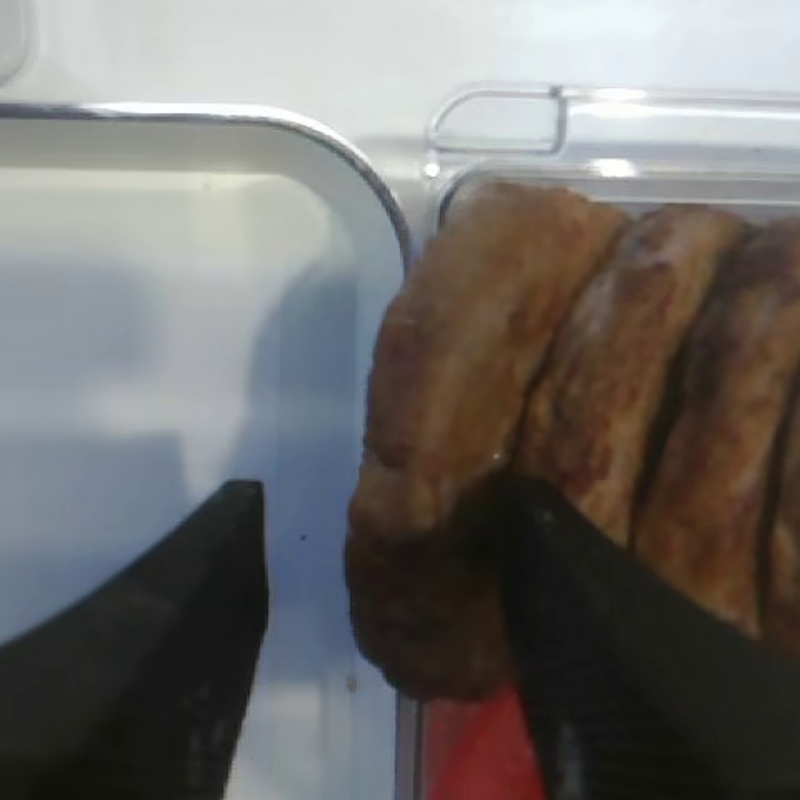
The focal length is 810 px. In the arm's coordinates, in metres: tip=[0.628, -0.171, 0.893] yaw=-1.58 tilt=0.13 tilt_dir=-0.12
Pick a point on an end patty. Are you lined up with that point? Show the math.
End patty: at (462, 434)
Going straight down, the gripper lands at: (388, 541)
Offset right in the image ≈ 0.010 m
Offset up in the image ≈ 0.019 m
Image right, in the arm's axes = (cos(yaw), sin(yaw)) = (cos(-1.58), sin(-1.58)) = (-0.009, -1.000)
Image up, in the arm's axes = (-sin(yaw), cos(yaw)) = (1.000, -0.009)
Move = offset right × image right + offset up × image up = 0.010 × (-0.009, -1.000) + 0.019 × (1.000, -0.009) = (0.019, -0.010) m
Goal = tip + move = (0.628, -0.171) + (0.019, -0.010) = (0.647, -0.181) m
Distance to move = √(0.019² + (-0.010)²) = 0.021 m
Lined up (within 0.02 m)? 0.021 ≥ 0.02, so no
